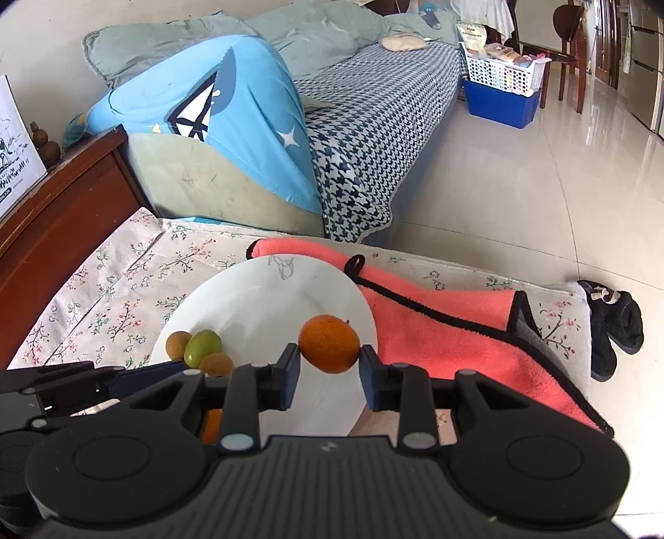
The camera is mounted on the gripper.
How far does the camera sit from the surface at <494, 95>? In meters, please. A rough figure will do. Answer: 1.18
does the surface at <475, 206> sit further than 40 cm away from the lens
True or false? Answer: True
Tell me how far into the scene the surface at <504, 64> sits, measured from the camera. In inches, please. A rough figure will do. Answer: 39
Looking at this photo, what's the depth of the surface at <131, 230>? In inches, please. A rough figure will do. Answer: 16
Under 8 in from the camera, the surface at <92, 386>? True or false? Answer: True
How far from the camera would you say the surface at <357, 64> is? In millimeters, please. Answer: 922
